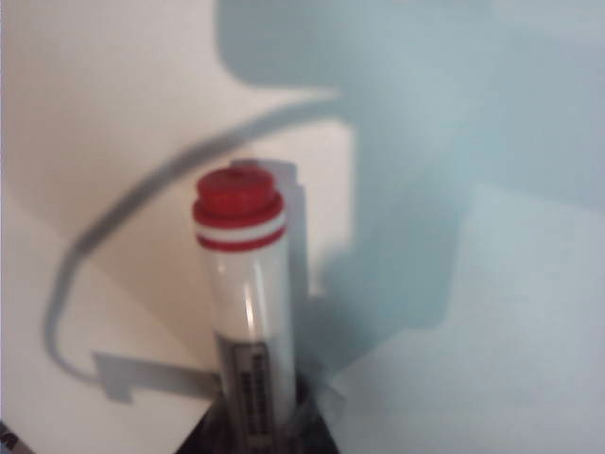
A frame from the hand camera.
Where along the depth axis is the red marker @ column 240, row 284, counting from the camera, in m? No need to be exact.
It's 0.07 meters away.
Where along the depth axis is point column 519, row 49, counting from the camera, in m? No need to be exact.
It's 0.06 meters away.
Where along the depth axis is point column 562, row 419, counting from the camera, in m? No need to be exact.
It's 0.09 meters away.
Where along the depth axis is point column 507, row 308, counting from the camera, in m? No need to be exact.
It's 0.08 meters away.
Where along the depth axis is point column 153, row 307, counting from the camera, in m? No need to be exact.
It's 0.11 meters away.
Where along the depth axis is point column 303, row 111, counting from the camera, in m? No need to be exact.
It's 0.07 meters away.
